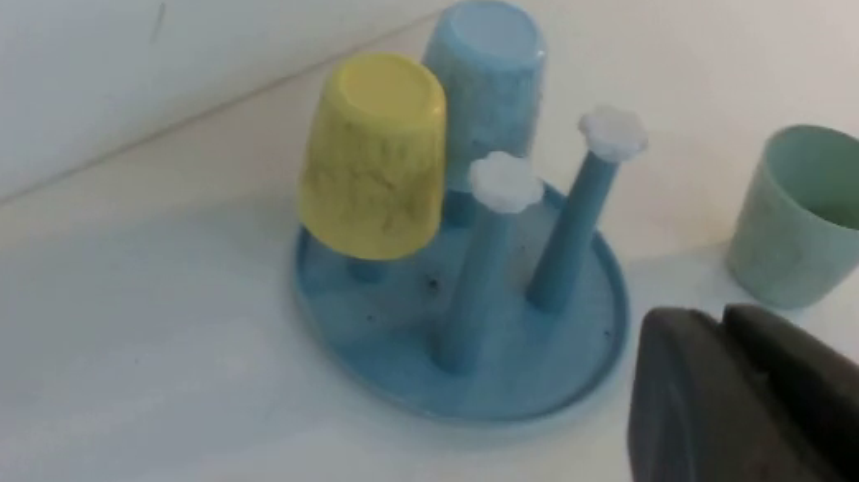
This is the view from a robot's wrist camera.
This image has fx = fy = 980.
For a robot that picked up the green cup at (795, 247), which way would it carry it to reach the yellow cup at (371, 183), left or right in the frame? Format: JSON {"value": "left"}
With fingers that open to 13 cm, is the yellow cup at (371, 183) too wide for the gripper to close around it? Format: JSON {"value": false}
